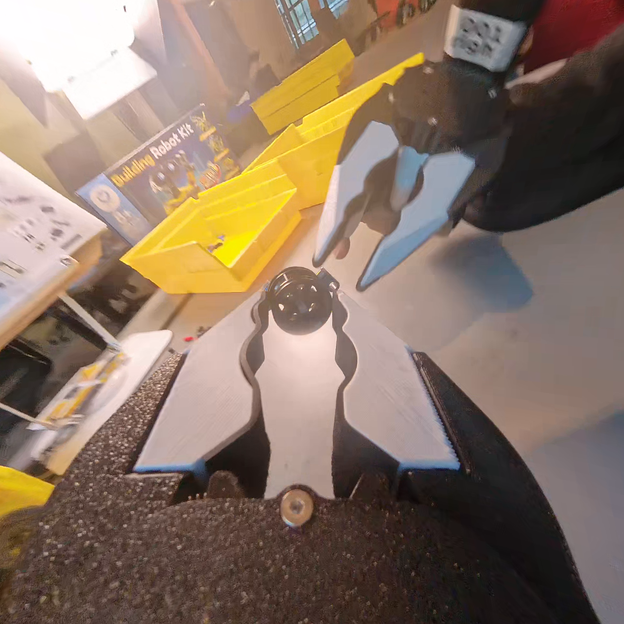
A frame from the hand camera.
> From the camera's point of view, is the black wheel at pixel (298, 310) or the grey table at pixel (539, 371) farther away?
grey table
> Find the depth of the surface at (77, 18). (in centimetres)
49.9
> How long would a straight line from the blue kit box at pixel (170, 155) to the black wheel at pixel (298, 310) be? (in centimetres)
64.5
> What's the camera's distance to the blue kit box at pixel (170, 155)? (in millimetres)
614
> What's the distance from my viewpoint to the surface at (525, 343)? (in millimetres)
192
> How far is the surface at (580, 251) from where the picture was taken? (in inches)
8.7
